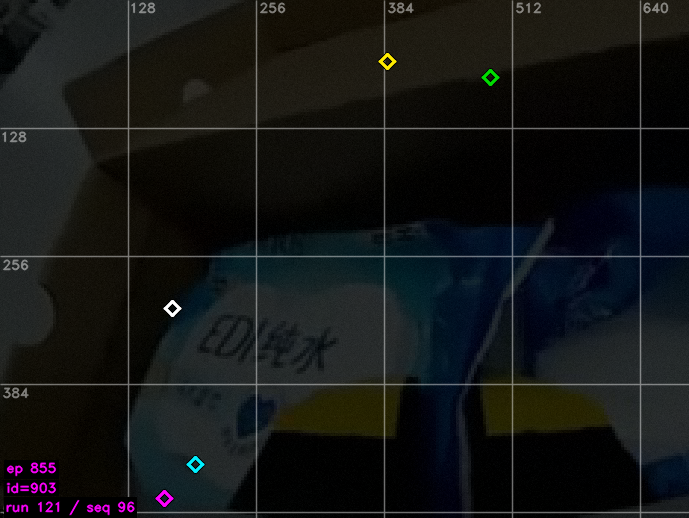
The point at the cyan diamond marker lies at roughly 162 millimetres from the camera.
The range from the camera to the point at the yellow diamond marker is 172 millimetres.
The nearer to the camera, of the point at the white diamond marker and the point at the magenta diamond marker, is the point at the magenta diamond marker.
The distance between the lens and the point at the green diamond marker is 117 millimetres.
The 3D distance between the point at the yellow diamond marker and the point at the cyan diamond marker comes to 143 millimetres.
